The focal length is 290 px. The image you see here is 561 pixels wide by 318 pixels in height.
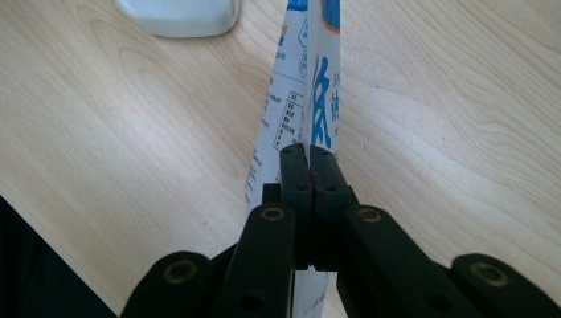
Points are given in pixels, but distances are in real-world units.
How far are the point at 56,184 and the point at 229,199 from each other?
0.128 m

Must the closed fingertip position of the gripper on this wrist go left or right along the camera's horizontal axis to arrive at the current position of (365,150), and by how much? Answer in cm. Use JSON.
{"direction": "right", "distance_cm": 5.2}

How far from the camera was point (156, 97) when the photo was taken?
0.206 meters

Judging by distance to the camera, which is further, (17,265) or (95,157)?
(17,265)

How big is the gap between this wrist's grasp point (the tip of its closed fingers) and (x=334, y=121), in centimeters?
3.4

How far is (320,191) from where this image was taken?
80 millimetres

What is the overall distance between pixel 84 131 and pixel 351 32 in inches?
8.09

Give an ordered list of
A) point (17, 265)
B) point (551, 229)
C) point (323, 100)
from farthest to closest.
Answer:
point (17, 265) > point (551, 229) > point (323, 100)

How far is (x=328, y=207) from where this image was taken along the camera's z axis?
0.079 meters

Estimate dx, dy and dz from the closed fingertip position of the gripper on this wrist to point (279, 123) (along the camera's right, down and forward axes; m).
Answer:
(-0.009, -0.024, 0.034)

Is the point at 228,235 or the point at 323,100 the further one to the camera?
the point at 228,235

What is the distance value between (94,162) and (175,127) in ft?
0.212

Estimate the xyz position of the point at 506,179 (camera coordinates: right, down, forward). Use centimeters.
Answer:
(16.0, 1.5, 20.2)

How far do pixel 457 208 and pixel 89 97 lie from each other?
276 millimetres

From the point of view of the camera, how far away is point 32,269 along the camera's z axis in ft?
0.874

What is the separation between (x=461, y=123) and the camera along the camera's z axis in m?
0.202

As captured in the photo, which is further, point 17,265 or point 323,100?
point 17,265

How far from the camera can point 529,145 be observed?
0.661 ft

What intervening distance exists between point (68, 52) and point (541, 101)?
341mm

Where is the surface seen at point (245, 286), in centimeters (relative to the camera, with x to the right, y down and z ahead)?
(-0.6, 2.3, 5.0)

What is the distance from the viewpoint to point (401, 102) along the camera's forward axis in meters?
0.203

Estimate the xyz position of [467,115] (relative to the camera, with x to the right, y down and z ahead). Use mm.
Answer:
(133, -30, 202)

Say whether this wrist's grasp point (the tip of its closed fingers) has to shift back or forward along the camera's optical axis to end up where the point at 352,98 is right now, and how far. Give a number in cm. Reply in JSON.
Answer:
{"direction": "forward", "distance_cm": 9.1}

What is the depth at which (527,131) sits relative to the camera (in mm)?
202

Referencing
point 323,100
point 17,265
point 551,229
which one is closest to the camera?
point 323,100

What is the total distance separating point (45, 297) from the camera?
26.1 centimetres

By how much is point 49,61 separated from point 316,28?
0.209 metres
